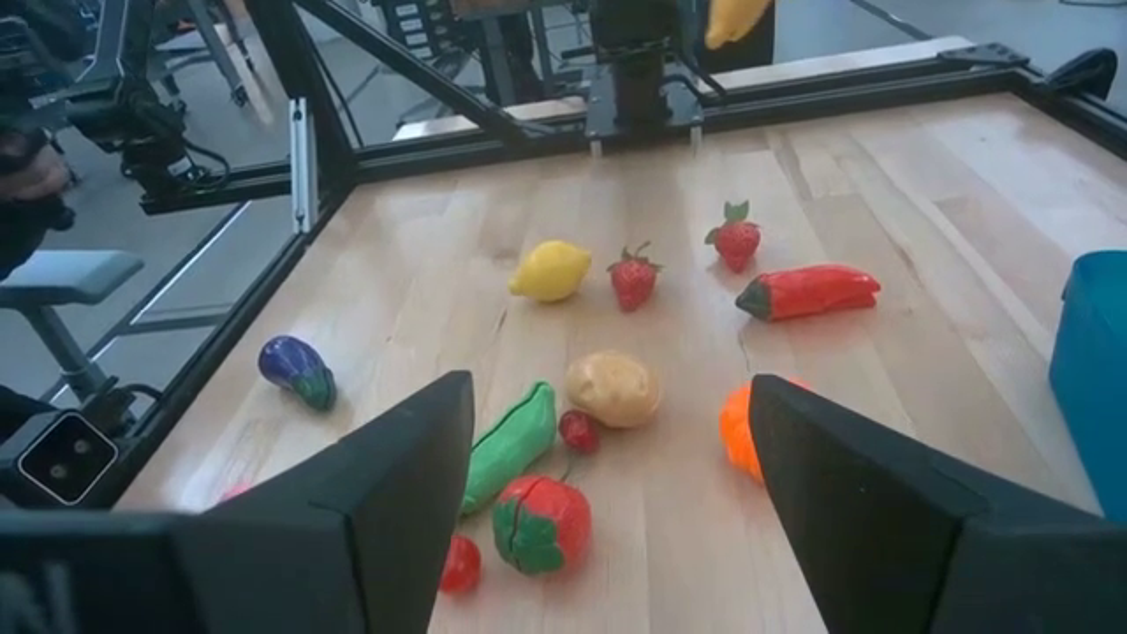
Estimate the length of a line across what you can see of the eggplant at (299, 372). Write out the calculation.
Physical size ≈ 3.0 cm
Opposite edges: (289, 390), (314, 351)
Size in pixels = √((314 - 289)² + (390 - 351)²) = 46 px
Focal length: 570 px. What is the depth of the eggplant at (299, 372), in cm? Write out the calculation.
Depth = focal length · physical size / size in pixels = 570 · 3.0 / 46 = 37.2 cm
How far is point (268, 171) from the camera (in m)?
0.71
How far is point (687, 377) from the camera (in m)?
0.35
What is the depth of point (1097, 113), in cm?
47.3
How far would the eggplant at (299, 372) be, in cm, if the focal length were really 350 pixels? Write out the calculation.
Depth = focal length · physical size / size in pixels = 350 · 3.0 / 46 = 22.8 cm
